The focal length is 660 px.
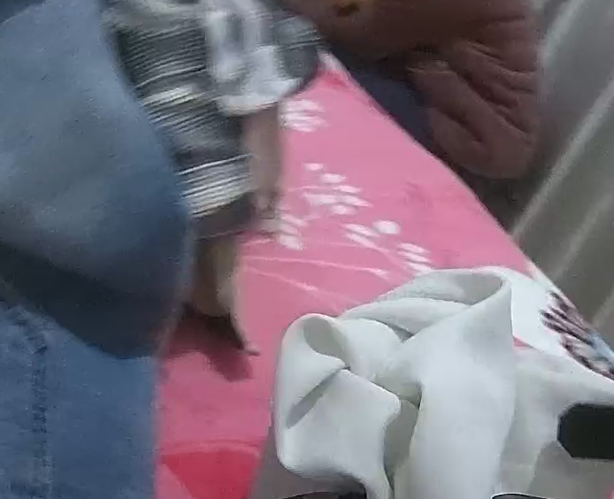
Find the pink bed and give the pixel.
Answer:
(345, 229)

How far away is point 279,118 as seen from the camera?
0.43 m

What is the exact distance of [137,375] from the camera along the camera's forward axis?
0.25m

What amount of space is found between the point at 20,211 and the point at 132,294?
0.205 ft

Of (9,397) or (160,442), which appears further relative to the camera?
(160,442)

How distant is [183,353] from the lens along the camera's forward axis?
312mm

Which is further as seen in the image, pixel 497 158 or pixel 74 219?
pixel 497 158

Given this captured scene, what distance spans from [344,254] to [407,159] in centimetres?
23.5

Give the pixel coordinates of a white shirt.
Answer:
(416,371)

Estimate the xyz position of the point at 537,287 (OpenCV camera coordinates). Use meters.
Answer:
(0.192, 0.030, 0.532)

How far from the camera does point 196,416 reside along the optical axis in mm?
283

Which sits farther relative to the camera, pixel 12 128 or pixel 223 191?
pixel 223 191

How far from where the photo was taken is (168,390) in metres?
0.29

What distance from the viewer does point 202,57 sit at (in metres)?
0.29

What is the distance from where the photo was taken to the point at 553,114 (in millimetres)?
1414

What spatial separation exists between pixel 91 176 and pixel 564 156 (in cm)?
132.5

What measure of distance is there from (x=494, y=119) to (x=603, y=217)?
31.7cm

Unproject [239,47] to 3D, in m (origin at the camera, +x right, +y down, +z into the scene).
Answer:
(-0.038, -0.108, 0.344)

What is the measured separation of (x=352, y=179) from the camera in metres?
0.56
